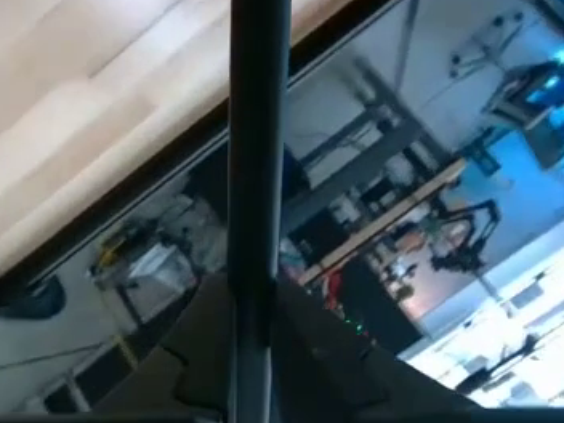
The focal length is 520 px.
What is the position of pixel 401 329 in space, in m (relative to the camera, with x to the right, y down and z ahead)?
(0.830, 0.835, 3.843)

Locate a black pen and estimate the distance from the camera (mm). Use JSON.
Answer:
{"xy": [253, 116], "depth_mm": 90}

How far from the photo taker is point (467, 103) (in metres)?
3.707

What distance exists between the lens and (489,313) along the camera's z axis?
4033mm

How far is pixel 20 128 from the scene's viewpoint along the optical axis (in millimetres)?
258

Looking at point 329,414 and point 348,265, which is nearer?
point 329,414

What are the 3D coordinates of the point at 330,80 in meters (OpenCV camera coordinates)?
(0.316, -0.879, 3.595)

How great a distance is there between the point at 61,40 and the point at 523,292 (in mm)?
4264

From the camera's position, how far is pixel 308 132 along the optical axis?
11.595ft

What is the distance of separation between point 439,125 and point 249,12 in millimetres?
3848

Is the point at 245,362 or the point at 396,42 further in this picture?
the point at 396,42

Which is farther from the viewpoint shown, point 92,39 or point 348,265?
point 348,265

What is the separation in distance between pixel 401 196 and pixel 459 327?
1.167 meters

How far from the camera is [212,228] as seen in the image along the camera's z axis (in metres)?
3.423

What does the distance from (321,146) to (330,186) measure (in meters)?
0.282

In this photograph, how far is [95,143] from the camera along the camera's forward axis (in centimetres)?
32.0

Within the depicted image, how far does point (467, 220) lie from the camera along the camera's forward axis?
12.061ft

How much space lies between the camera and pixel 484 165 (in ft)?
12.665
